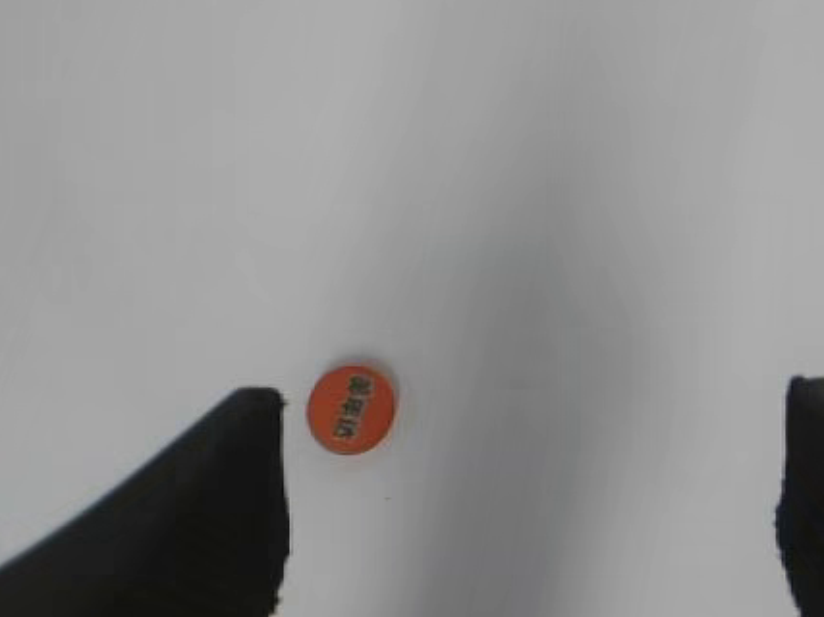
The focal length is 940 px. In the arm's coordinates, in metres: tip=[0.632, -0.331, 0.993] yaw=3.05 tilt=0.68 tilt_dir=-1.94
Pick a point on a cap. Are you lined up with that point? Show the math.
Cap: at (352, 405)
Spot straight below the gripper: (401, 471)
Offset right in the picture ≈ -0.017 m
Offset up in the picture ≈ 0.021 m
Picture right, in the arm's axes = (cos(yaw), sin(yaw)) = (cos(3.05), sin(3.05)) = (-0.996, 0.091)
Picture up, in the arm's axes = (-sin(yaw), cos(yaw)) = (-0.091, -0.996)
Move = offset right × picture right + offset up × picture up = -0.017 × (-0.996, 0.091) + 0.021 × (-0.091, -0.996) = (0.015, -0.022) m
Goal = tip + move = (0.632, -0.331) + (0.015, -0.022) = (0.647, -0.353) m
Length of the move = √(0.015² + (-0.022)²) = 0.027 m
Lined up (within 0.02 m)? 0.027 ≥ 0.02, so no
